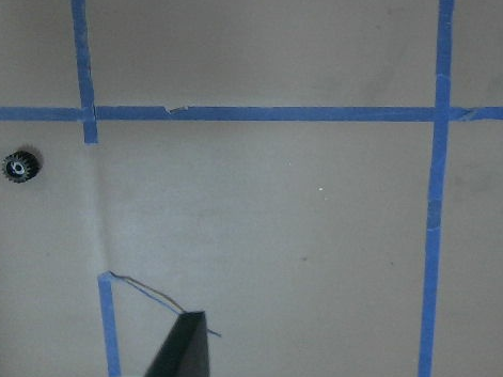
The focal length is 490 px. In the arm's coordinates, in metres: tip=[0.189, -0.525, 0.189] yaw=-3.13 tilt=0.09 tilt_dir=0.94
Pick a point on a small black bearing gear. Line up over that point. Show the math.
Small black bearing gear: pixel (20, 167)
Spot straight below the gripper: (351, 178)
Error right in the image ≈ -0.237 m
Error up in the image ≈ 0.010 m
Image right, in the arm's axes = (cos(yaw), sin(yaw)) = (cos(-3.13), sin(-3.13)) = (-1.000, -0.012)
Image up, in the arm's axes = (-sin(yaw), cos(yaw)) = (0.012, -1.000)
Move = error right × image right + error up × image up = -0.237 × (-1.000, -0.012) + 0.010 × (0.012, -1.000) = (0.237, -0.007) m
Goal = tip + move = (0.189, -0.525) + (0.237, -0.007) = (0.426, -0.532) m
Length of the move = √(0.237² + (-0.007)²) = 0.237 m
Lined up already (within 0.02 m)? 0.237 ≥ 0.02, so no
